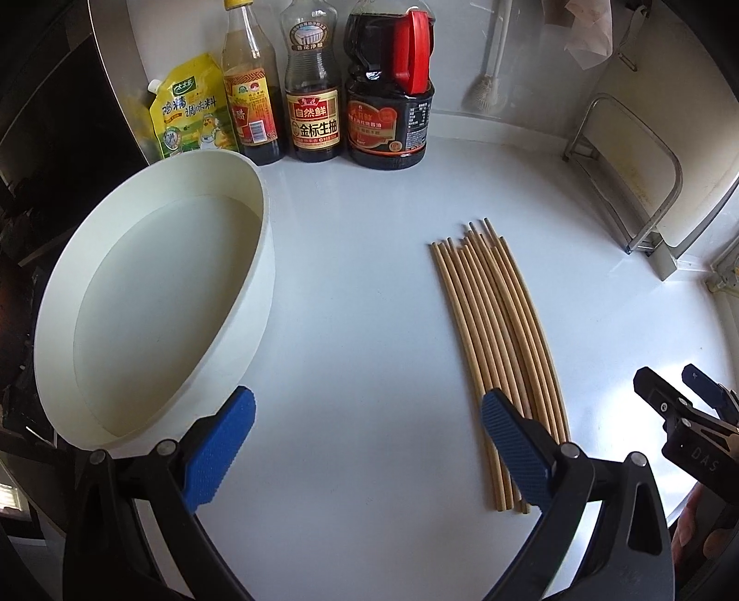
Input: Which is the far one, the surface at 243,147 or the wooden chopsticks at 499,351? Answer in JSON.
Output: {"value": "surface at 243,147"}
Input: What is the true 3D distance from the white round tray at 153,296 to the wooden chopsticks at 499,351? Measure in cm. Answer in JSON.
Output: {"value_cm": 30.7}
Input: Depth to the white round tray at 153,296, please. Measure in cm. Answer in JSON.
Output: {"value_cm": 20.5}
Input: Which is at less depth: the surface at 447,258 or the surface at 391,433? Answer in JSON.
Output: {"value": "surface at 391,433"}
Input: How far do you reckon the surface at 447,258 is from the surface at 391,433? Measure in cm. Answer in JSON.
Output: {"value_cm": 15.8}
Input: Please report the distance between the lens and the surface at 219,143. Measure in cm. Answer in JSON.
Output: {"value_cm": 30.1}
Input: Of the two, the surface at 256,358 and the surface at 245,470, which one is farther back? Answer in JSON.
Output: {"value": "surface at 256,358"}
